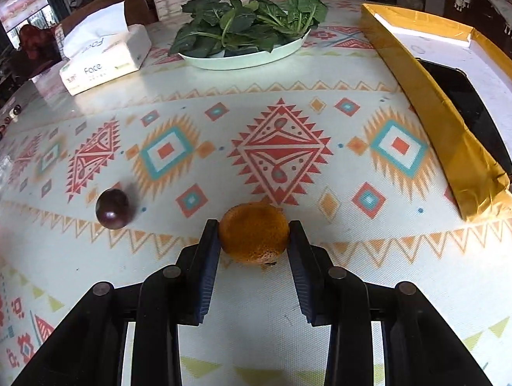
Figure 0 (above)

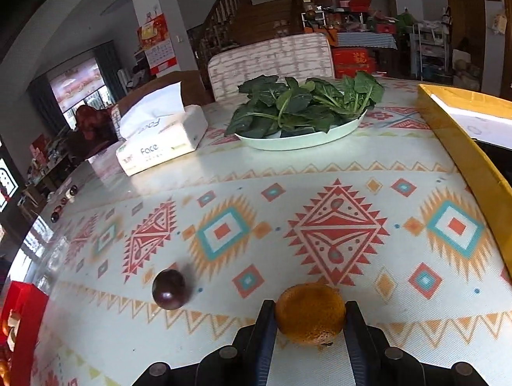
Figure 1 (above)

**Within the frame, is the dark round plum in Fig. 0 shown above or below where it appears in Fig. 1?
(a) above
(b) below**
a

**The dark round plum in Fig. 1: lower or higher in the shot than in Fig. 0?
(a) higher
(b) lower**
b

